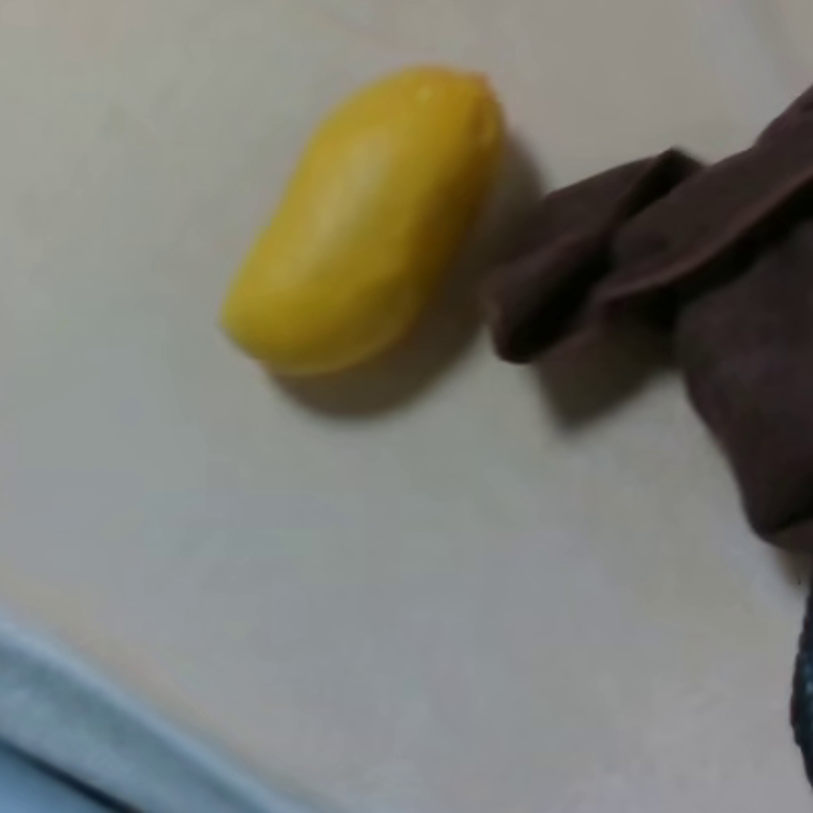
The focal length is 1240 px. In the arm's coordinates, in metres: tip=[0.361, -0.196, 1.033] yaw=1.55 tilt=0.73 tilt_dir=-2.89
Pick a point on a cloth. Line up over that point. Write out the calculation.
Cloth: at (779, 324)
Where the gripper would land: (483, 688)
Offset right in the picture ~ 0.093 m
Offset up in the picture ~ 0.099 m
Picture right, in the arm's axes = (cos(yaw), sin(yaw)) = (cos(1.55), sin(1.55)) = (0.021, 1.000)
Picture up, in the arm's axes = (-sin(yaw), cos(yaw)) = (-1.000, 0.021)
Move = offset right * picture right + offset up * picture up = 0.093 * (0.021, 1.000) + 0.099 * (-1.000, 0.021) = (-0.097, 0.095) m
Target = tip + move = (0.361, -0.196) + (-0.097, 0.095) = (0.264, -0.101) m
Distance to move = sqrt((-0.097)**2 + 0.095**2) = 0.136 m
Already lined up (within 0.02 m)? 0.136 >= 0.02, so no
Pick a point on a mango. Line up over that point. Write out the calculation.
Mango: at (363, 217)
Where the gripper would land: (483, 688)
Offset right in the picture ~ -0.026 m
Offset up in the picture ~ 0.142 m
Picture right, in the arm's axes = (cos(yaw), sin(yaw)) = (cos(1.55), sin(1.55)) = (0.021, 1.000)
Picture up, in the arm's axes = (-sin(yaw), cos(yaw)) = (-1.000, 0.021)
Move = offset right * picture right + offset up * picture up = -0.026 * (0.021, 1.000) + 0.142 * (-1.000, 0.021) = (-0.143, -0.023) m
Target = tip + move = (0.361, -0.196) + (-0.143, -0.023) = (0.218, -0.219) m
Distance to move = sqrt((-0.143)**2 + (-0.023)**2) = 0.145 m
Already lined up (within 0.02 m)? 0.145 >= 0.02, so no
